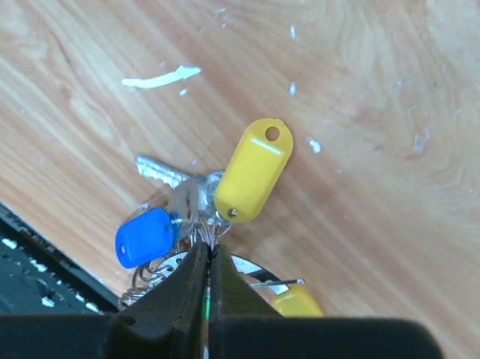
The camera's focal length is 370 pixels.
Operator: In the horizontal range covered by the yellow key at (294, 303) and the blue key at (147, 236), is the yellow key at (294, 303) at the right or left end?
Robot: right
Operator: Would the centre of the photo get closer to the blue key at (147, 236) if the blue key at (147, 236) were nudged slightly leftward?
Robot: no
